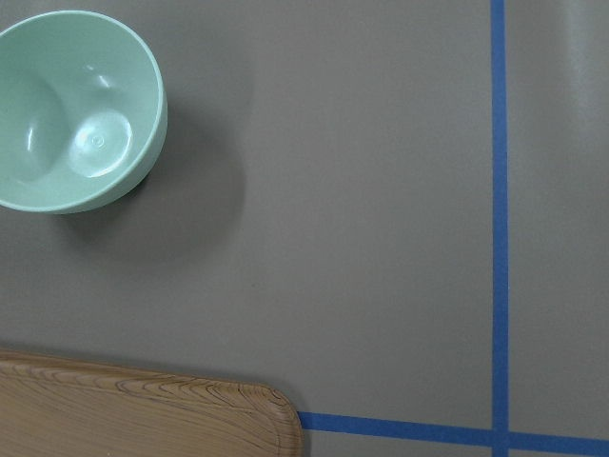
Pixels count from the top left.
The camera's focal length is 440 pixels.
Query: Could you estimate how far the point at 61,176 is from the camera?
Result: 307mm
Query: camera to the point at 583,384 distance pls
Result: 273mm
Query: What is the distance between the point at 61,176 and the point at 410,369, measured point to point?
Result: 268mm
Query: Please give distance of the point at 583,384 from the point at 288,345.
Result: 185mm
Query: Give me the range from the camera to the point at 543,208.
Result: 298mm
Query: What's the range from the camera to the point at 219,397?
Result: 270mm
